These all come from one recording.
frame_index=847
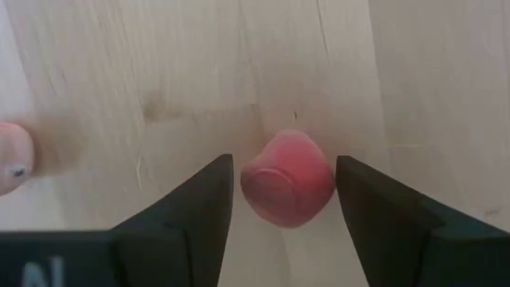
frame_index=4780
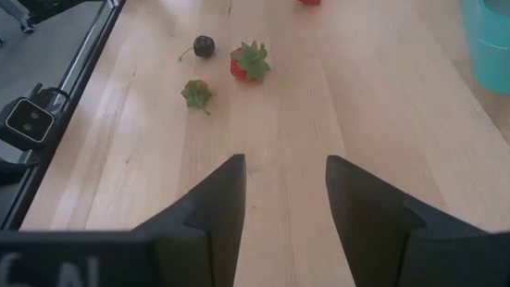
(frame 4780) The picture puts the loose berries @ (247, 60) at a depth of 27.8cm.
